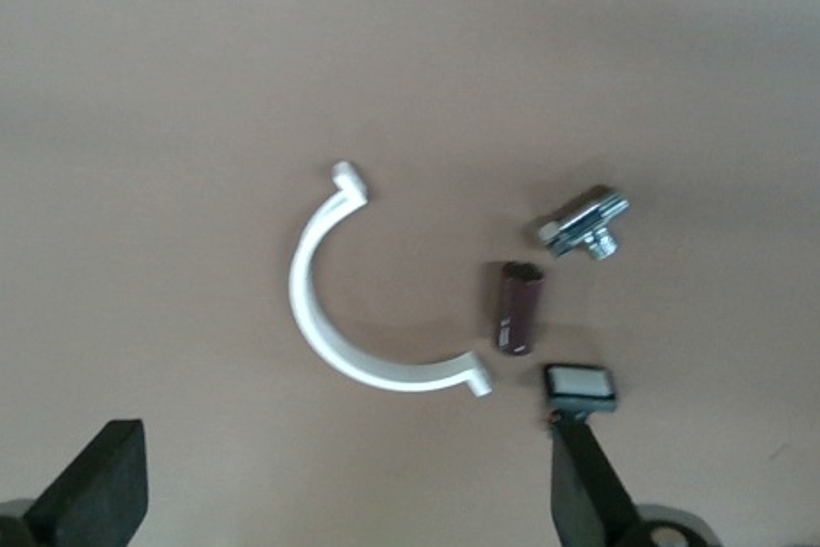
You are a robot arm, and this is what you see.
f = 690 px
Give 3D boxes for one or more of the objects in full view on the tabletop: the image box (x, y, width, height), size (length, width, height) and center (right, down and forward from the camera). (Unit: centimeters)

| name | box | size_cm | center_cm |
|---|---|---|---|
| silver metal fitting | [538, 187, 91, 73] | [5.8, 3.8, 2.0] | [12.1, -2.9, 47.1] |
| white curved plastic handle | [289, 162, 203, 235] | [19.5, 9.8, 2.1] | [-3.0, 2.1, 50.1] |
| dark brown cylinder | [496, 262, 49, 94] | [6.3, 2.7, 2.5] | [7.5, 2.4, 49.7] |

